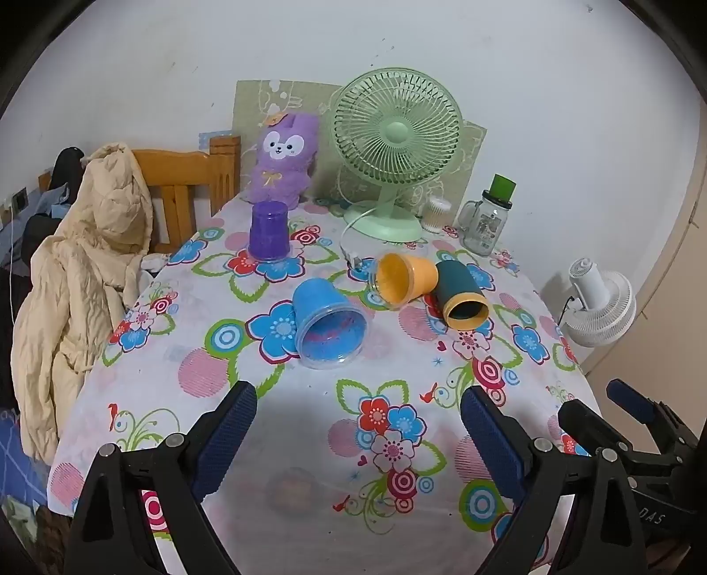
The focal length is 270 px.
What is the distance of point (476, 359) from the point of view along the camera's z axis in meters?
0.325

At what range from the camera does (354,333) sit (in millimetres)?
294

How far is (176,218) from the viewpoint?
60.5 centimetres

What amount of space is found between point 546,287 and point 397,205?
63.3 centimetres

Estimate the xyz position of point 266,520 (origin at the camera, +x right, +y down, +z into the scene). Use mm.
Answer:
(-70, 164, 155)

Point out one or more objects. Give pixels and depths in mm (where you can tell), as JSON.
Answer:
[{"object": "blue cup", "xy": [328, 324], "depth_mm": 314}, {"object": "green desk fan", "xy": [393, 146], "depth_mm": 364}, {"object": "orange cup", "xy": [404, 276], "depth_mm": 363}, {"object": "beige jacket", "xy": [84, 265]}, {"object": "purple cup", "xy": [268, 230], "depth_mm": 362}, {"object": "green lid", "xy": [502, 188], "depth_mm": 477}]

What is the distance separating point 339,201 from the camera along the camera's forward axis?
63.7cm

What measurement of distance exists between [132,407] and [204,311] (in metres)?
0.150

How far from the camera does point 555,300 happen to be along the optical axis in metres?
0.840

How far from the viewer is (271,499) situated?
0.170 metres

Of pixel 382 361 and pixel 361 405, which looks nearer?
pixel 361 405

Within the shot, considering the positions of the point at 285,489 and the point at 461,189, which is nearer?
the point at 285,489

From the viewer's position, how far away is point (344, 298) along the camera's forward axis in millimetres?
264

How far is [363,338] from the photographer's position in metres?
0.286

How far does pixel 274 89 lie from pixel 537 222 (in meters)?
0.793

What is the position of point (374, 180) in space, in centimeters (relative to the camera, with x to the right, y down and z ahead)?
(3.1, -22.5, 44.2)

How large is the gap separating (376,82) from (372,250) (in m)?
0.296

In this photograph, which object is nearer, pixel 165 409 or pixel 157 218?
pixel 165 409
